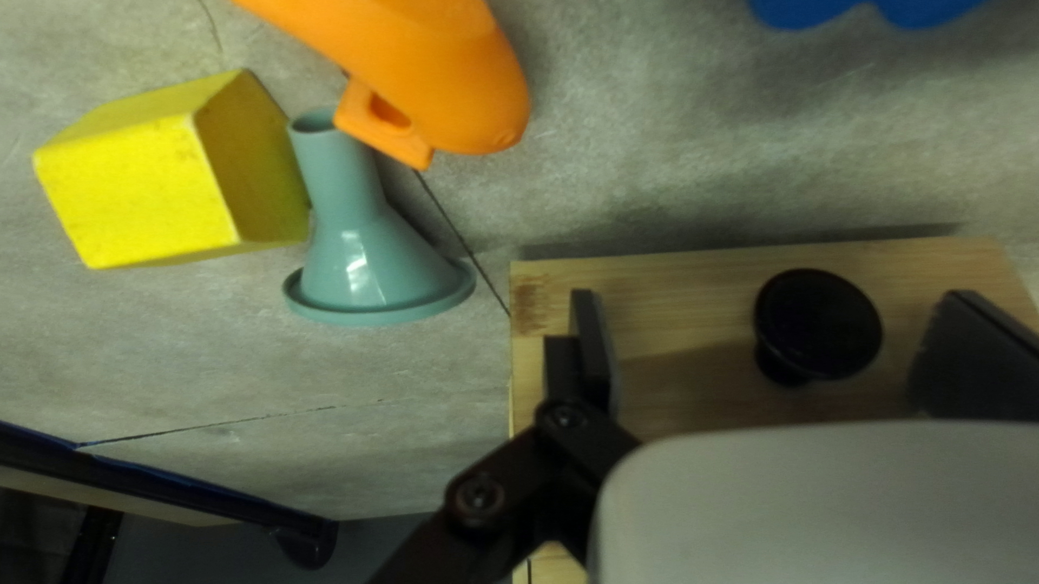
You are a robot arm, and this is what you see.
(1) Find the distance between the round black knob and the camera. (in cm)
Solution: The round black knob is at a depth of 15.3 cm.
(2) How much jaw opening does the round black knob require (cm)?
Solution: The width across the round black knob works out to 3.4 cm.
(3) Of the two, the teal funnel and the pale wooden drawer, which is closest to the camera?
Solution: Depth-wise, of the teal funnel and the pale wooden drawer, the nearer is the teal funnel.
